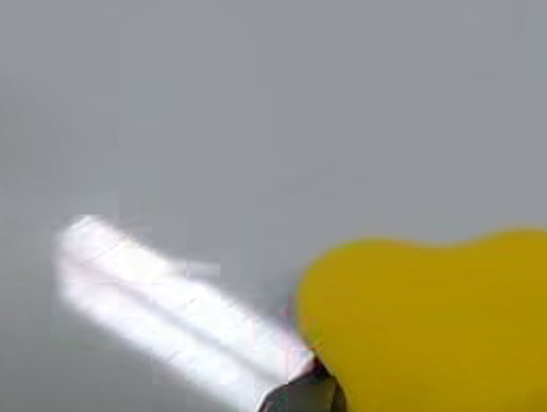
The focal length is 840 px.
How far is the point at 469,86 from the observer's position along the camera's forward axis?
0.136 m

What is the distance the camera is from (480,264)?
0.100 metres

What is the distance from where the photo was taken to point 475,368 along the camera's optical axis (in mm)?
94

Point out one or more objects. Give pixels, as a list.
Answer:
- glossy board [350, 39]

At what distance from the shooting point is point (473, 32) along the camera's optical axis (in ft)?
0.464

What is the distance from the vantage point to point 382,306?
0.099m

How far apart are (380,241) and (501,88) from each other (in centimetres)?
4.6

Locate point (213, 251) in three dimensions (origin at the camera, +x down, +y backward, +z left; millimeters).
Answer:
(7, -124, 9)

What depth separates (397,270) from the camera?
10.1cm

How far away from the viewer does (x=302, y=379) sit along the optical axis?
96mm

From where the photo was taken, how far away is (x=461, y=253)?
0.330 ft

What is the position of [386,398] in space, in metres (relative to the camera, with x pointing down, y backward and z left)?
(0.022, -0.094, -0.013)
